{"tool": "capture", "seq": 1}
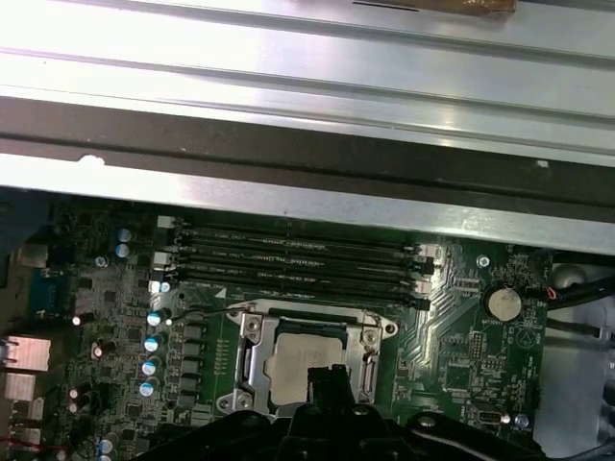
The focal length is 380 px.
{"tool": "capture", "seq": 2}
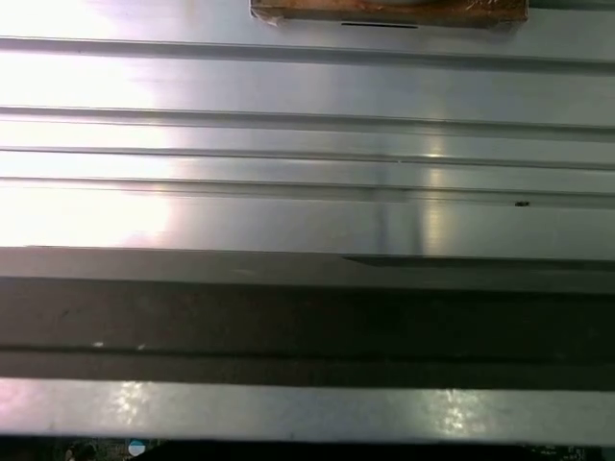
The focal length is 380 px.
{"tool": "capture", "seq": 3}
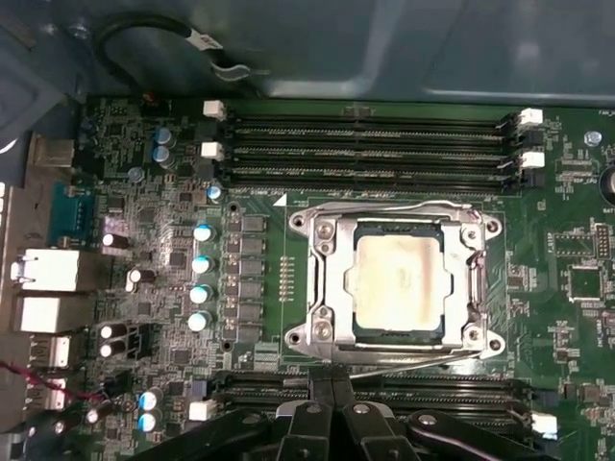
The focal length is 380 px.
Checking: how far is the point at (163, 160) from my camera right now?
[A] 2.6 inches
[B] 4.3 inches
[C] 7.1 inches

C

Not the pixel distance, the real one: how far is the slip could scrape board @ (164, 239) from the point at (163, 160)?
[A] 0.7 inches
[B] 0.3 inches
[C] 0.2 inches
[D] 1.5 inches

D

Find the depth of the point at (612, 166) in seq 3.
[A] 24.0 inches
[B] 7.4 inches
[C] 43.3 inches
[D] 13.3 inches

B

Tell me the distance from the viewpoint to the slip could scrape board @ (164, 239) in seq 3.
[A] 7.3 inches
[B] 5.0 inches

A

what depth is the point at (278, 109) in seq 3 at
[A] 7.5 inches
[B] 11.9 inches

A

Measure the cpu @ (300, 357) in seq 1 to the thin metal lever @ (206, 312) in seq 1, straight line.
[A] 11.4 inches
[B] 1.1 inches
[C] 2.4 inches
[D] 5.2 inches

C

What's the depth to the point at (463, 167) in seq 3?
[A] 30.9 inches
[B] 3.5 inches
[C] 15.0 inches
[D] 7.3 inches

D

